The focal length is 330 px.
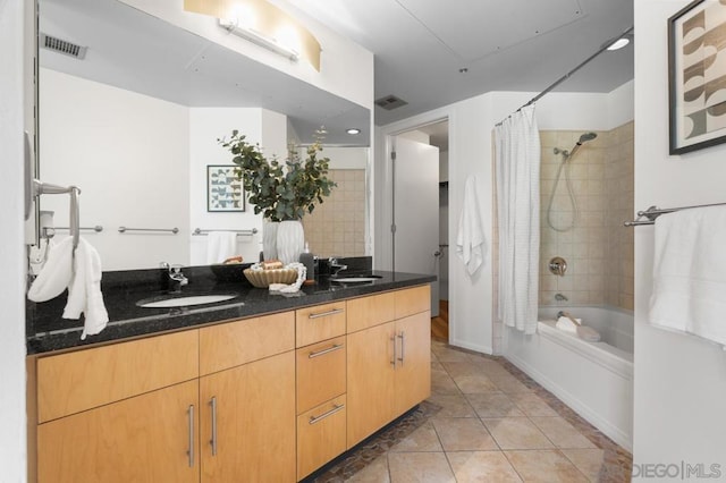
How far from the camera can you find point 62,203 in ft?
4.07

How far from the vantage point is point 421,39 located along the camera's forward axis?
226 cm

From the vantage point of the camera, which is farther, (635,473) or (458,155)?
(458,155)

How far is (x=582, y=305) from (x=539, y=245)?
786mm

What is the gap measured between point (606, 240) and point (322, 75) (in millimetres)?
2867

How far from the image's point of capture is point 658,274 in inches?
46.0

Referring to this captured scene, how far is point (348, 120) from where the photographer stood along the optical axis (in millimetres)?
2357

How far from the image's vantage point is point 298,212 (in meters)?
1.94

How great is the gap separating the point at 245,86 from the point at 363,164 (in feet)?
3.25

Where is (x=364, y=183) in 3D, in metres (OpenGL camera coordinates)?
(0.01, 0.44, -2.49)

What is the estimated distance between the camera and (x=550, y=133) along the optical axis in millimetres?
3055

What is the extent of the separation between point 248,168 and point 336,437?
1.38 metres

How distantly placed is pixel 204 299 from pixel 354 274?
1078mm

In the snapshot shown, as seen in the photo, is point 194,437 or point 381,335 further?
point 381,335

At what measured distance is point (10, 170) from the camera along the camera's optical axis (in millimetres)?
353

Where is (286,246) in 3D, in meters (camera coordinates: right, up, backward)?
(-0.43, -0.03, -1.86)

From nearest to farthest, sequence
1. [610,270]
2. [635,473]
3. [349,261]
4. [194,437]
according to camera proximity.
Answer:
[194,437] → [635,473] → [349,261] → [610,270]

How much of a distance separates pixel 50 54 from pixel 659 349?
8.46ft

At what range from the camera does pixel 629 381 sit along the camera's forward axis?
170cm

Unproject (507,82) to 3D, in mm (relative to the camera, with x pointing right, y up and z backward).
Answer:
(1273, 1403, -2904)

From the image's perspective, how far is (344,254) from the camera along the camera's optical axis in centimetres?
238

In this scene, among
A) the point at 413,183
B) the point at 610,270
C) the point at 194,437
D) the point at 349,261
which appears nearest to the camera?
the point at 194,437

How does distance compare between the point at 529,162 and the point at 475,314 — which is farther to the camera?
the point at 475,314
